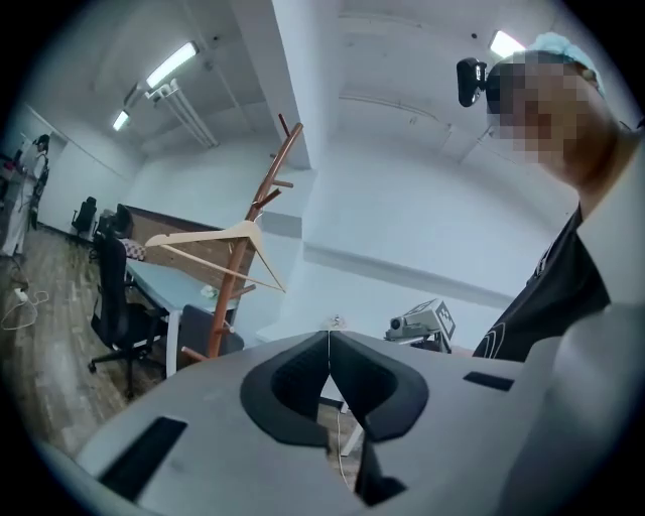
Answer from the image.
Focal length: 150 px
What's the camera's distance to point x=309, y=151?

1.14 metres

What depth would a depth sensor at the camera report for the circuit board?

not in this picture

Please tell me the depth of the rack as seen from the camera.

0.39 metres

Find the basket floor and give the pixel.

not in frame

